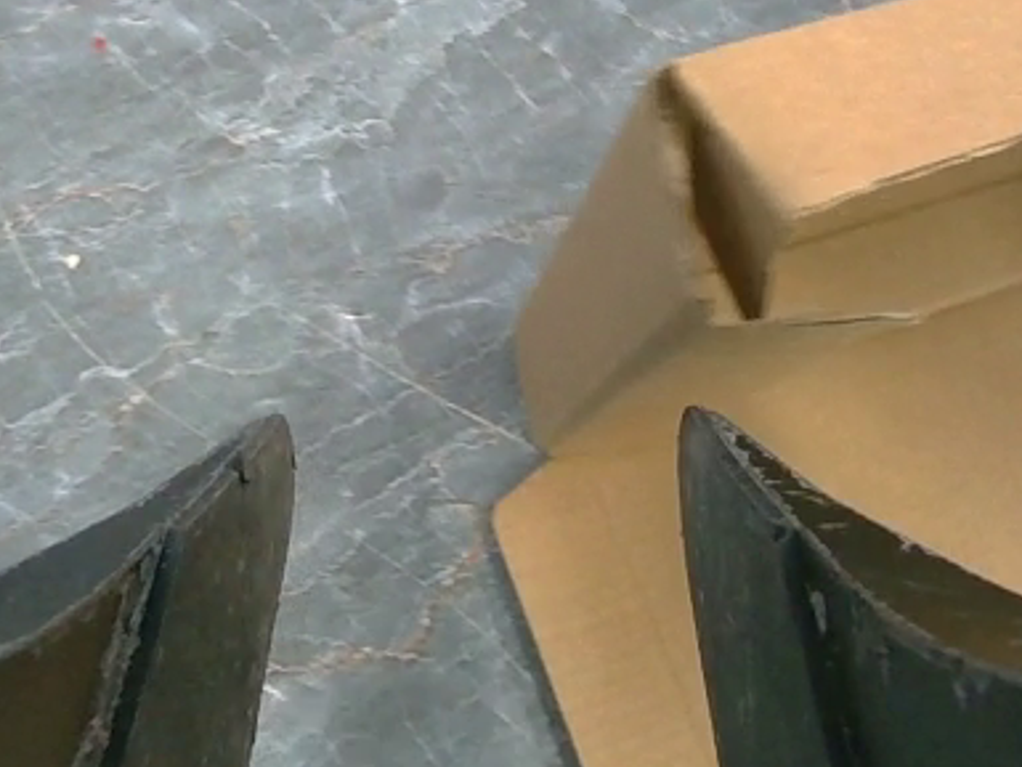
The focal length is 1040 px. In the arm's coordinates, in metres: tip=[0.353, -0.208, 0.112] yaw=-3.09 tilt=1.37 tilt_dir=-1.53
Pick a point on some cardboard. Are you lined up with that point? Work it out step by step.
Cardboard: at (927, 319)
Where the gripper would land if lowered vertically: (473, 605)
Gap right in the image ≈ 0.120 m
Gap up in the image ≈ 0.074 m
Image right, in the arm's axes = (cos(yaw), sin(yaw)) = (cos(-3.09), sin(-3.09)) = (-0.999, -0.052)
Image up, in the arm's axes = (-sin(yaw), cos(yaw)) = (0.052, -0.999)
Move = gap right × image right + gap up × image up = 0.120 × (-0.999, -0.052) + 0.074 × (0.052, -0.999) = (-0.116, -0.080) m
Goal = tip + move = (0.353, -0.208) + (-0.116, -0.080) = (0.237, -0.288) m
Length of the move = √((-0.116)² + (-0.080)²) = 0.141 m
Lined up (within 0.02 m)? 0.141 ≥ 0.02, so no
